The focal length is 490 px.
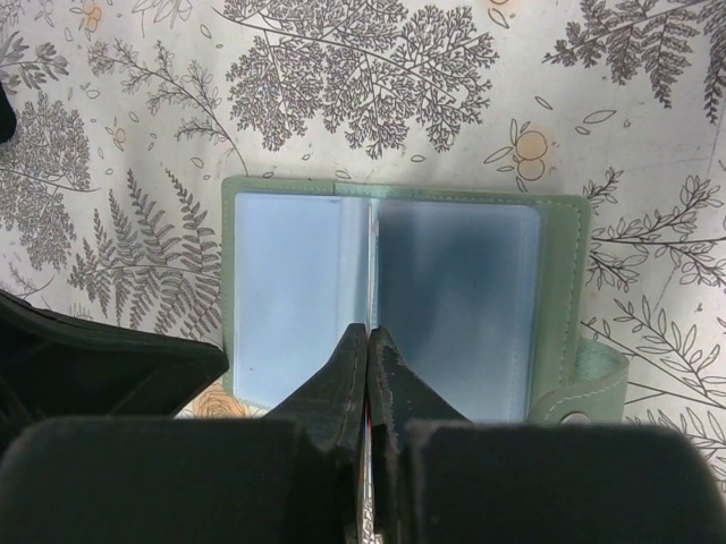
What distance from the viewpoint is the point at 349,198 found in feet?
0.630

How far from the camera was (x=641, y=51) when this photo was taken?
0.477ft

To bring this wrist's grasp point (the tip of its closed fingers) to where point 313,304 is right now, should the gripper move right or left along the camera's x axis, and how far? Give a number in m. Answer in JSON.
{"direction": "left", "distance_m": 0.023}

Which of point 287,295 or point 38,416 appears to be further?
point 287,295

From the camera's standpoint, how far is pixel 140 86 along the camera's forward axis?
25.1 centimetres

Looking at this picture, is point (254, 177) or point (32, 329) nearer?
point (32, 329)

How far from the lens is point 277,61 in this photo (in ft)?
0.686

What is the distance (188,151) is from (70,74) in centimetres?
10.3

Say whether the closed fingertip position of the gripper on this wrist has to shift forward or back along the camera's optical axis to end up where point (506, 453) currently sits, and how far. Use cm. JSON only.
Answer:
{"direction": "back", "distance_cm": 11.7}

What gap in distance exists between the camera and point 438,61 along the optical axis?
176 millimetres

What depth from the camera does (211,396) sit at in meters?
0.248

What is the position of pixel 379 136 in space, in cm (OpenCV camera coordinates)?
(0.6, -5.2, 19.0)

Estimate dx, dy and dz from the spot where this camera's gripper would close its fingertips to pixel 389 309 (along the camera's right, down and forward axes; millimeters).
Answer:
(8, -6, 32)

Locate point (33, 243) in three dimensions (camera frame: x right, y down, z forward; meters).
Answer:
(-0.209, -0.018, 0.312)

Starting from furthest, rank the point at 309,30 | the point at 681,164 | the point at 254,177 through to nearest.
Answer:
the point at 254,177, the point at 309,30, the point at 681,164

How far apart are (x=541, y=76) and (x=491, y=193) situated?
41 millimetres

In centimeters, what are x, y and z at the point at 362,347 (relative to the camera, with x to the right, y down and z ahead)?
(0.0, 1.9, 12.2)

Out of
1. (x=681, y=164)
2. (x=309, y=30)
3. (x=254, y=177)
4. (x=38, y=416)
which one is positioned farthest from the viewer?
(x=254, y=177)

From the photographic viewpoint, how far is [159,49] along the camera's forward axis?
0.242m

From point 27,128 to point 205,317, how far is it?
179 millimetres

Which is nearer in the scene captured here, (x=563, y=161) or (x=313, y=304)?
(x=563, y=161)

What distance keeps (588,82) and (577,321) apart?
0.252ft

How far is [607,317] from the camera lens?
0.515ft

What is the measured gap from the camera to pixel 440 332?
17.4 centimetres

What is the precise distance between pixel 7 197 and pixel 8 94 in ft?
0.212

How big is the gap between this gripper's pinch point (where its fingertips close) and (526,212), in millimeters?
65

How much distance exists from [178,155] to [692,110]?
0.213 metres
